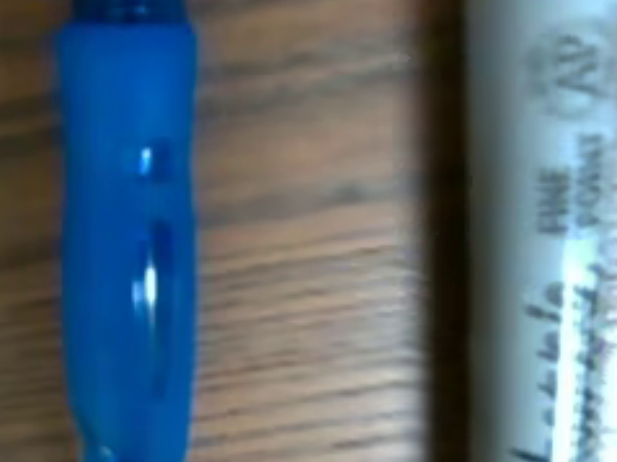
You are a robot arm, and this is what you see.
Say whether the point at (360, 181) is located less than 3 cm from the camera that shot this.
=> No
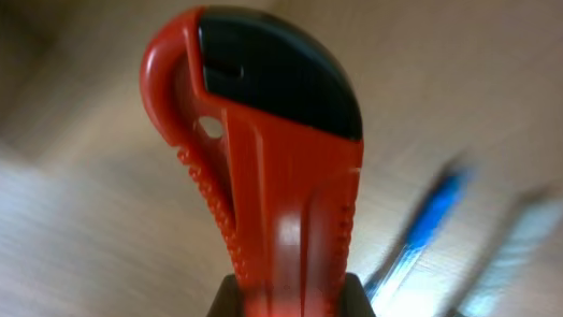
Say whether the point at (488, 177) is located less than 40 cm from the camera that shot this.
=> Yes
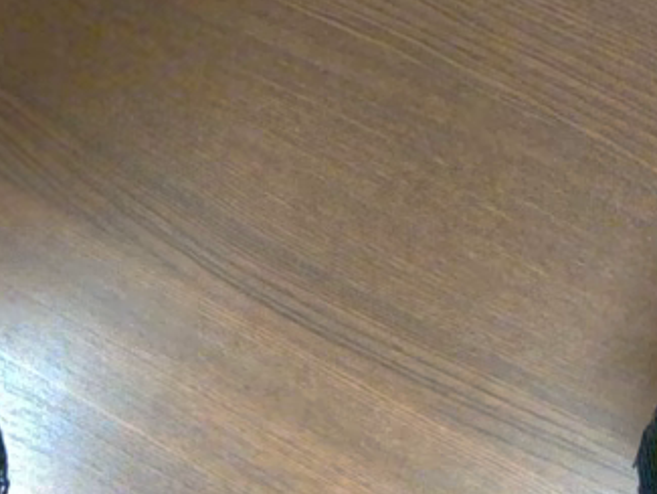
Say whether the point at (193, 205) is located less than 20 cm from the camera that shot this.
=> No
